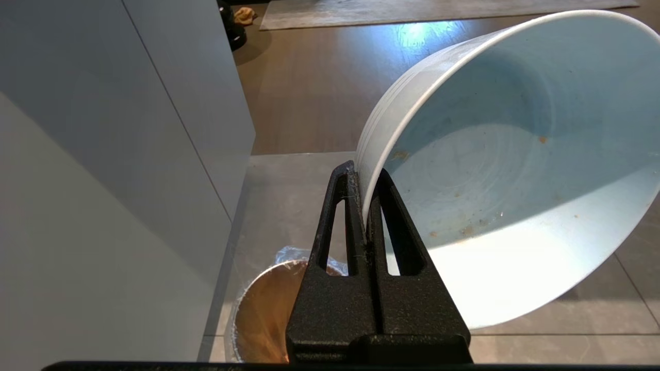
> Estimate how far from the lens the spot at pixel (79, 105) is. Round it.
12 inches
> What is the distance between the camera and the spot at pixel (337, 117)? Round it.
44 inches
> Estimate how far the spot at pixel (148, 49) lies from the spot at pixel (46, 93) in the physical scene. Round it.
6 inches
